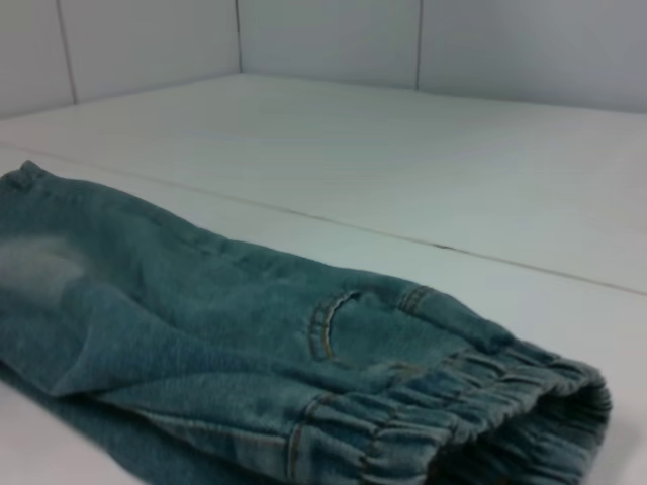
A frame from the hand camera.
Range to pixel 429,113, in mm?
The estimated depth of pixel 429,113 from the camera is 931 millimeters.
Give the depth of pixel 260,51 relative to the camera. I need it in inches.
The distance from the camera to pixel 260,51 is 49 inches.
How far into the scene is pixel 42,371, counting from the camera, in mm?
The estimated depth of pixel 42,371 from the camera is 298 millimeters.
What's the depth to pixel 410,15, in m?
In this image, the depth of pixel 410,15 is roughly 1.05 meters.
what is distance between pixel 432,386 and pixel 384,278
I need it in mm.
The distance separating pixel 432,386 and pixel 384,278 is roughly 102 millimeters.
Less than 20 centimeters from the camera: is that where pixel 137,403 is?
no
